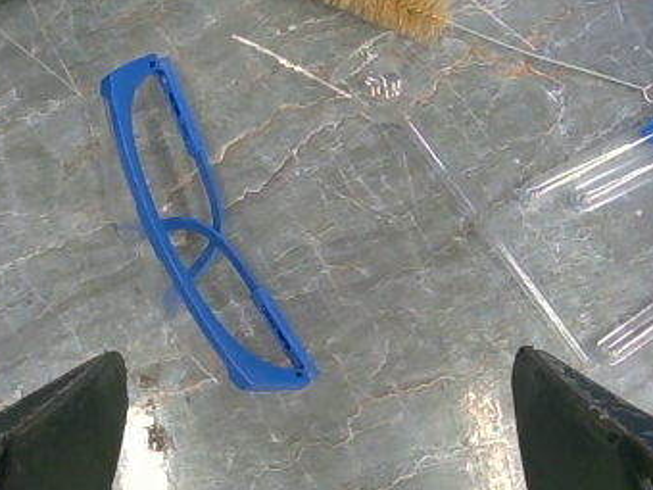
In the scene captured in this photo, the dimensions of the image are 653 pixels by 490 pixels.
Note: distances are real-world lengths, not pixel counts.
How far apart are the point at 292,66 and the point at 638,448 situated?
28.7 centimetres

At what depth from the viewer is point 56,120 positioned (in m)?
0.338

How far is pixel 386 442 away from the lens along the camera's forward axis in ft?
1.061

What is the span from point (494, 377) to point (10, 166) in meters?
0.233

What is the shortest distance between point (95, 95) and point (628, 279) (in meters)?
0.258

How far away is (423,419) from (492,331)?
5.1 centimetres

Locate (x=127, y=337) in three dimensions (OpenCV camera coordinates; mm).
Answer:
(-85, 40, 322)

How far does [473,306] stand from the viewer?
339 mm

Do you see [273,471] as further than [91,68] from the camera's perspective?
No

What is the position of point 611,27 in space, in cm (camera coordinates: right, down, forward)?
(14.0, -10.6, 37.2)

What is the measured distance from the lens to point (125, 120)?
0.955ft

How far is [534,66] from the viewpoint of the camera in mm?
364

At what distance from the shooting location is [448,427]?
1.073 ft

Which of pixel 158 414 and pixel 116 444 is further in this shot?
pixel 158 414

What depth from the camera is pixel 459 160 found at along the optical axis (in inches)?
13.83

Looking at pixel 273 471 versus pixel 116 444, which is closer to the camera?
pixel 116 444

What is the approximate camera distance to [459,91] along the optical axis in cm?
35.8

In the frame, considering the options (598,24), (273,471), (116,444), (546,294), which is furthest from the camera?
(598,24)

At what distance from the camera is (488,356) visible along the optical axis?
33.5 centimetres

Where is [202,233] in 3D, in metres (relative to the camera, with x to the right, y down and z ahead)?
(-0.051, -0.005, 0.313)

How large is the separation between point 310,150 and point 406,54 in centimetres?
6.6

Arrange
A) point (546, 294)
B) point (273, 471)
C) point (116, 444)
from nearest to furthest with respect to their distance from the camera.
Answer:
1. point (116, 444)
2. point (273, 471)
3. point (546, 294)

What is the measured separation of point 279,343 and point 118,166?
10.9 cm
